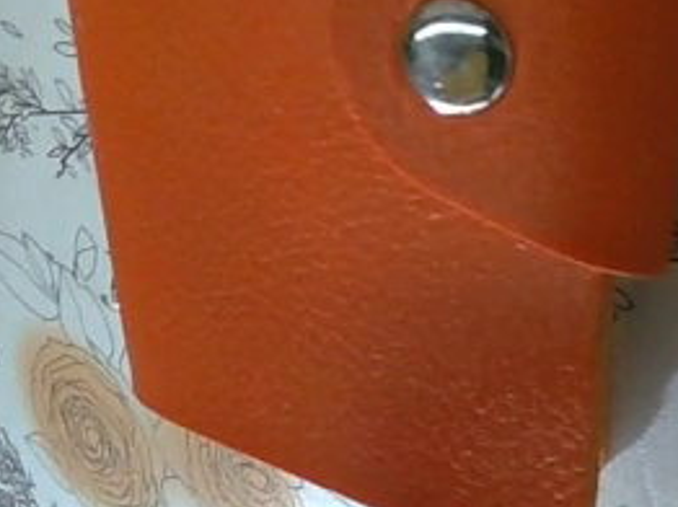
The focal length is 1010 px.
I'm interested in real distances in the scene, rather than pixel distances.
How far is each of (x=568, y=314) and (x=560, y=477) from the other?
17 millimetres

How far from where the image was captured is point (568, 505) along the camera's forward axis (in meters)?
0.093

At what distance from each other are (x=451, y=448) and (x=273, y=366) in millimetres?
24

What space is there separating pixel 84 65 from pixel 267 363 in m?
0.042

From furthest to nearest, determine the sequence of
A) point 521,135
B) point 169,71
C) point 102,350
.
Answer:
point 102,350
point 169,71
point 521,135

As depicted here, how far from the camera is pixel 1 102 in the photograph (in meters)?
0.168

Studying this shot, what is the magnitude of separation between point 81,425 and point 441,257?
4.65 inches

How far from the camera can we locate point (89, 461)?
7.63 inches

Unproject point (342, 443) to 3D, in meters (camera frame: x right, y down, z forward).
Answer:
(0.000, 0.020, 0.110)

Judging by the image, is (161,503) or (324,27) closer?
(324,27)

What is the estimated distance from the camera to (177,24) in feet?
0.343

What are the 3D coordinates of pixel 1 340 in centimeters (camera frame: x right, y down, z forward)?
(-6.7, 1.7, 20.1)

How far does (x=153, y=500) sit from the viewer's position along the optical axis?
0.182m

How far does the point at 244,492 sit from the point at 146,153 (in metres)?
0.067

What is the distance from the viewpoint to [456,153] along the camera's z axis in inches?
3.33

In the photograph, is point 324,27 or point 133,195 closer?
point 324,27

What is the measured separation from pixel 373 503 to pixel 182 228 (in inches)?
1.47

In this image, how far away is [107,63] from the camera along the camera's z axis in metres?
0.115

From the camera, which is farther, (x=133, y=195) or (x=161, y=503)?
(x=161, y=503)

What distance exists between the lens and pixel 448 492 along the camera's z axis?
4.02 inches

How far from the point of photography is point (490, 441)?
0.316 ft

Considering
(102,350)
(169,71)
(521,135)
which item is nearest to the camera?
(521,135)

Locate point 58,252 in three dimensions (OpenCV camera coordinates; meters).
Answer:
(-0.048, 0.000, 0.173)
